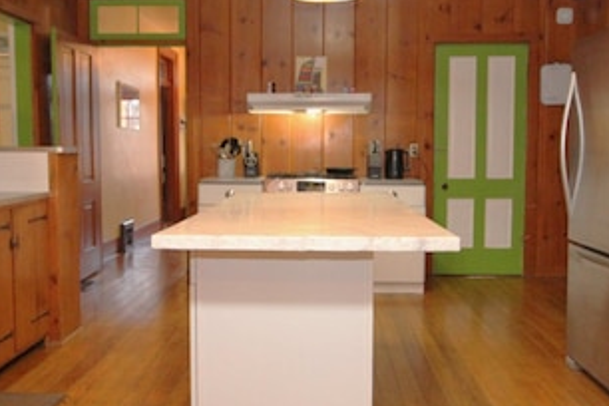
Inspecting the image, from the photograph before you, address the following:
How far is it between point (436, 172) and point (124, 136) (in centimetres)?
334

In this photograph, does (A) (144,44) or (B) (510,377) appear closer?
(B) (510,377)

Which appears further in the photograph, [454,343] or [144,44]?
[144,44]

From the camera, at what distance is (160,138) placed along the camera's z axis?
27.5ft

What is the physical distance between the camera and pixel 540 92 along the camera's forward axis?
5.64 meters

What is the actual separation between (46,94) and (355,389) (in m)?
3.72

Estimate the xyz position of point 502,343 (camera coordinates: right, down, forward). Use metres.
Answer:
(1.16, 0.82, 3.86)

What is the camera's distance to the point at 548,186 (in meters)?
5.70

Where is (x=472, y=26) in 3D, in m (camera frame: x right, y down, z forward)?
(1.45, -1.52, 5.63)

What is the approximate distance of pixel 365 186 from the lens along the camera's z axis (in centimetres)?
517

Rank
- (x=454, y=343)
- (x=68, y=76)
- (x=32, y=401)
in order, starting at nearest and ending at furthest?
(x=32, y=401) < (x=454, y=343) < (x=68, y=76)

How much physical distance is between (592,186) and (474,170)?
2659 millimetres

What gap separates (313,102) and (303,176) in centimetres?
72

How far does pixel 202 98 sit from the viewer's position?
5.73 meters

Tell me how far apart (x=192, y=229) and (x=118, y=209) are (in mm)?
5022

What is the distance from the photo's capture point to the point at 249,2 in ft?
18.6

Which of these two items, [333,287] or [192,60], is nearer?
[333,287]

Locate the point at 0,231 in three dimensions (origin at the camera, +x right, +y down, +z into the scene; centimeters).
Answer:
(-150, 14, 322)

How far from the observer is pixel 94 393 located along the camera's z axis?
306 cm

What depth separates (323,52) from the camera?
223 inches

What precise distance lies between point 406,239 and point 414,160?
3.96m

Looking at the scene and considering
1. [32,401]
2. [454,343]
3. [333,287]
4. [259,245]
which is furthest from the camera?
[454,343]

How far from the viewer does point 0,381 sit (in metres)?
3.19
